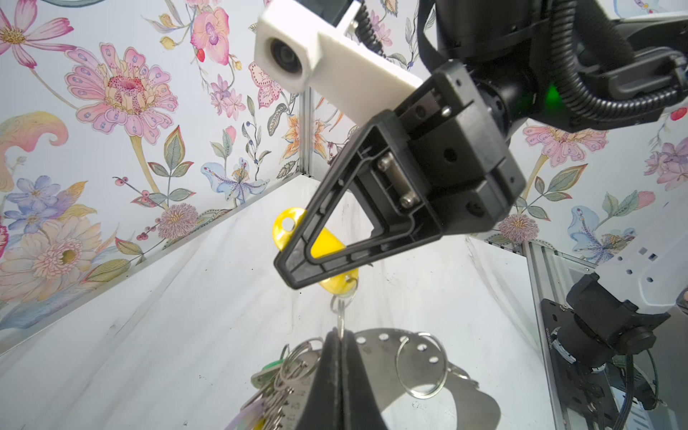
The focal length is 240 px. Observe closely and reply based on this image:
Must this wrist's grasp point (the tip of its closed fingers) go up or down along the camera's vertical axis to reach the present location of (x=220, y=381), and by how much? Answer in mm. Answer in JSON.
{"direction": "down", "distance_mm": 174}

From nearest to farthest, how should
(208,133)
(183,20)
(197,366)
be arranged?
(197,366)
(183,20)
(208,133)

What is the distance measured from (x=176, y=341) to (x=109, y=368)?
81mm

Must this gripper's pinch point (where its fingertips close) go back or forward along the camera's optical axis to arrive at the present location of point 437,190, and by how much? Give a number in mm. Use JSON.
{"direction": "forward", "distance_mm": 26}

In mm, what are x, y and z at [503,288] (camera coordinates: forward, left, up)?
(522, -352, -161)

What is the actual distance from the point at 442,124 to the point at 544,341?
52.3 centimetres

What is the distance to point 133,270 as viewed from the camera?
1.615 ft

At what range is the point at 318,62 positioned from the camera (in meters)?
0.126

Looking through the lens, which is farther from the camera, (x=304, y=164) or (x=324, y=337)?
(x=304, y=164)

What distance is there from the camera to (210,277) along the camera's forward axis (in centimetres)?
47.4

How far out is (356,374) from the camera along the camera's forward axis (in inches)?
2.77

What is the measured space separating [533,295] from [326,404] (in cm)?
62.7

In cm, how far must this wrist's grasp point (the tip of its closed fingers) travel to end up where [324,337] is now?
34.2

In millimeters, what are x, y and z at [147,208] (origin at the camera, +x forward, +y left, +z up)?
(489, 391, 2)

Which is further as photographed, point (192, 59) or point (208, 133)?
point (208, 133)

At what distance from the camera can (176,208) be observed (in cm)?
54.4

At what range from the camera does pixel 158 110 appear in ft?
1.491

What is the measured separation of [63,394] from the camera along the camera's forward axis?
309 mm

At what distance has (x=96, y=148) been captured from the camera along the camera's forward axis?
0.393 meters

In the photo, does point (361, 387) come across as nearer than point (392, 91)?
Yes

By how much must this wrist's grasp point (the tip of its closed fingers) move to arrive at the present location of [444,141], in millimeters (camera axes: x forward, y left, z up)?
(12, -46, 79)

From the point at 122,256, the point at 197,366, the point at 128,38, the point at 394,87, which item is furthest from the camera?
the point at 122,256

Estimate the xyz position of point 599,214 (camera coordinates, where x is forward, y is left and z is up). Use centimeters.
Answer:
(57.4, -61.8, -1.2)

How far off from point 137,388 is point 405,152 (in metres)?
0.442

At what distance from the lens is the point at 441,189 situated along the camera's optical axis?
0.119 m

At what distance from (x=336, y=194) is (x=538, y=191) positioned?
709mm

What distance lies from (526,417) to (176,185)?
28.40 inches
